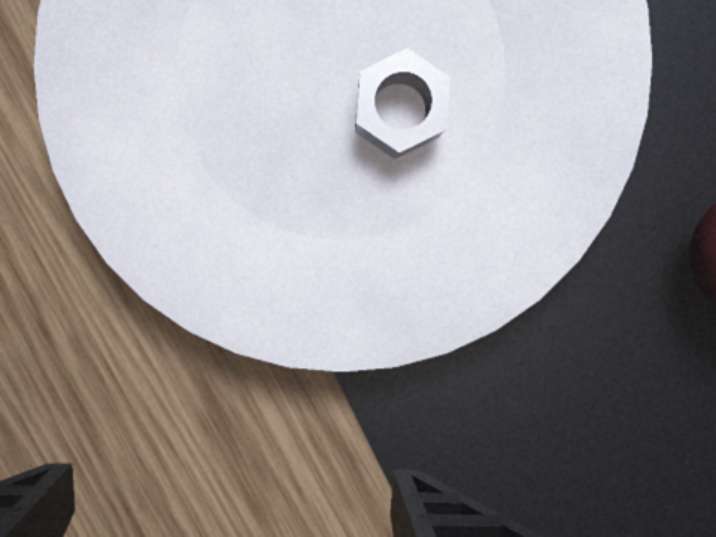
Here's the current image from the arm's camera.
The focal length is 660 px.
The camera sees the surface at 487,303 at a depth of 0.20 metres.
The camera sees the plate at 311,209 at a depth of 0.20 metres.
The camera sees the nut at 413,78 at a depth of 0.19 metres.
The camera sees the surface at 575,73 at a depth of 0.20 metres.
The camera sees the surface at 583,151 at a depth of 0.20 metres.
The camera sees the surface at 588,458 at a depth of 0.21 metres.
